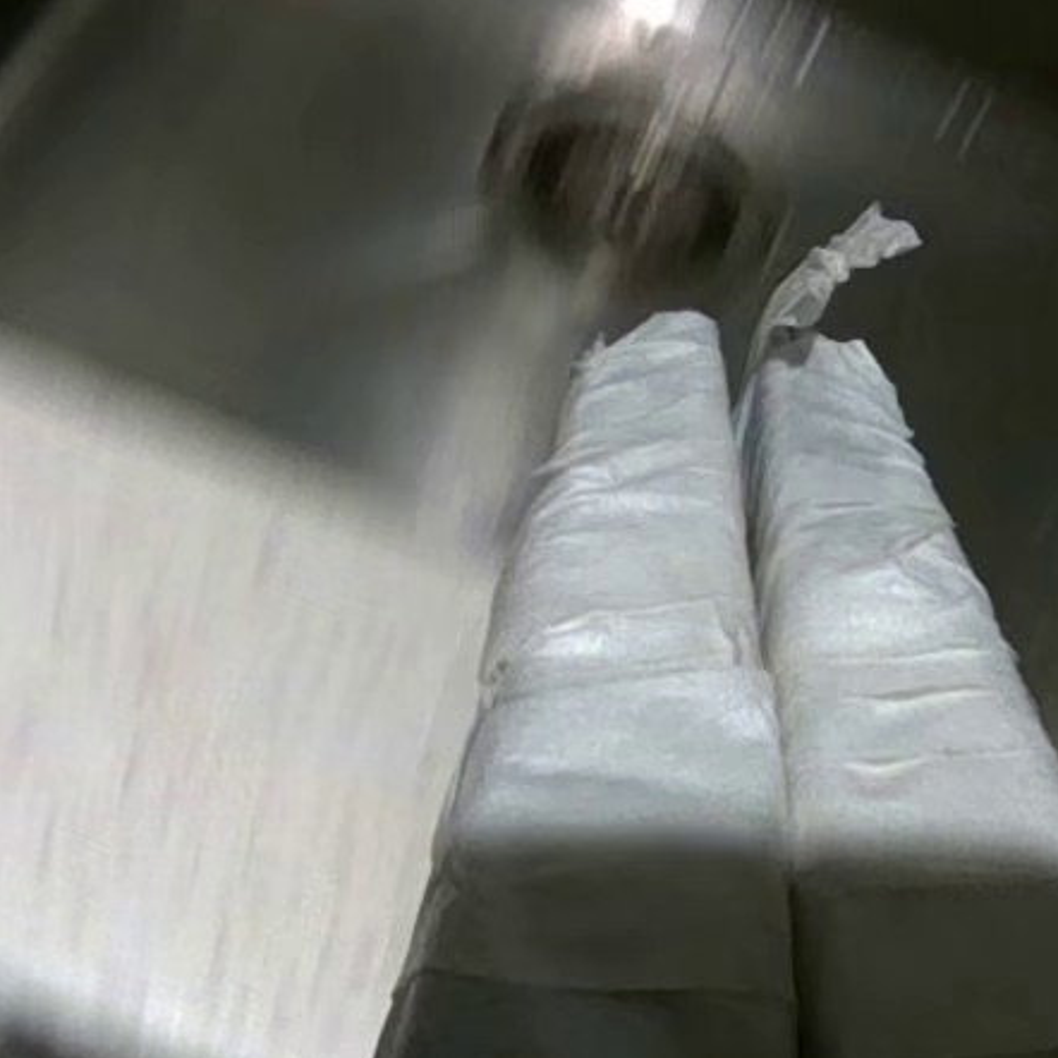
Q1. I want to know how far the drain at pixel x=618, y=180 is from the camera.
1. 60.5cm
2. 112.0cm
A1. 1

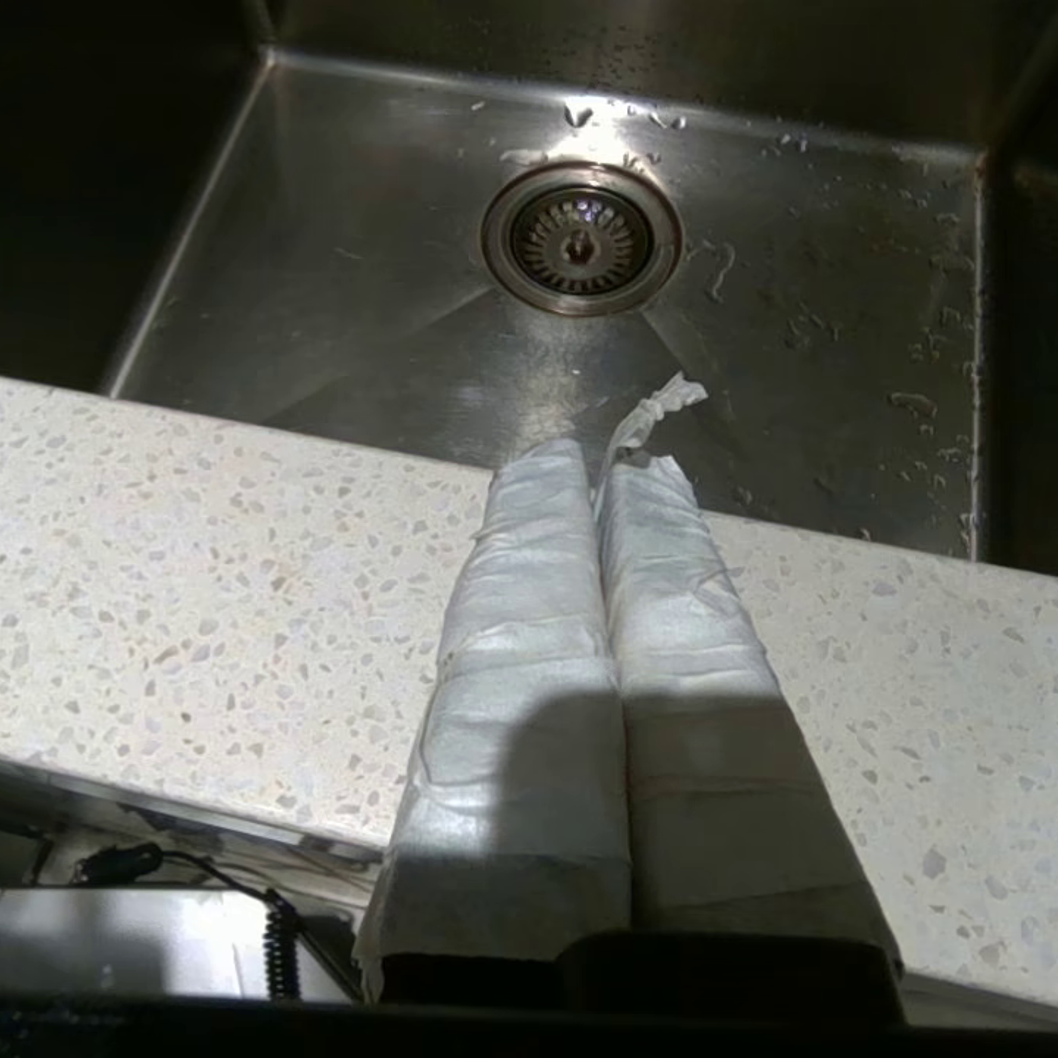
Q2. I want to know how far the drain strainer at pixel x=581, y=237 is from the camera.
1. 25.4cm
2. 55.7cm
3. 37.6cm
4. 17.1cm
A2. 2

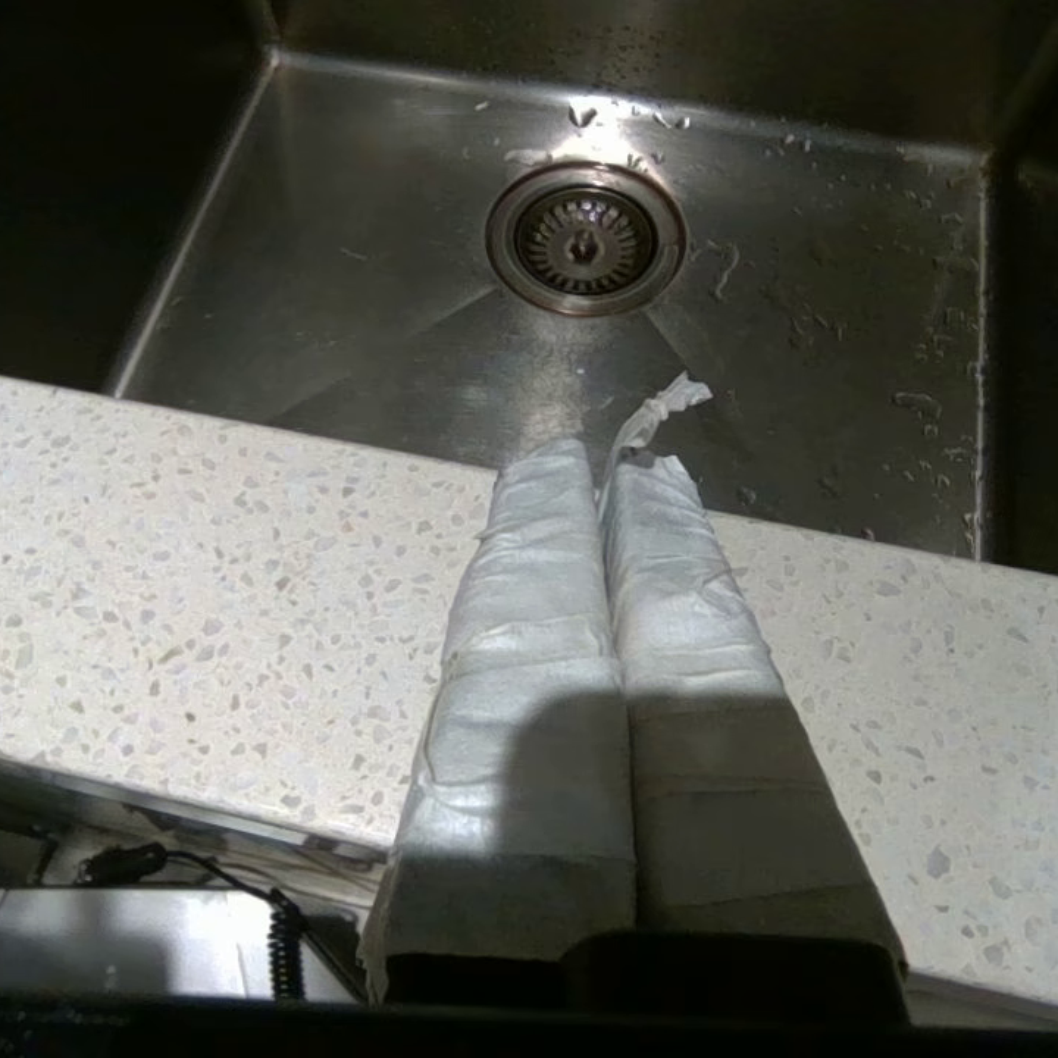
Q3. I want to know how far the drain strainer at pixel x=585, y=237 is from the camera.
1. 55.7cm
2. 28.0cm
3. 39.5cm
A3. 1

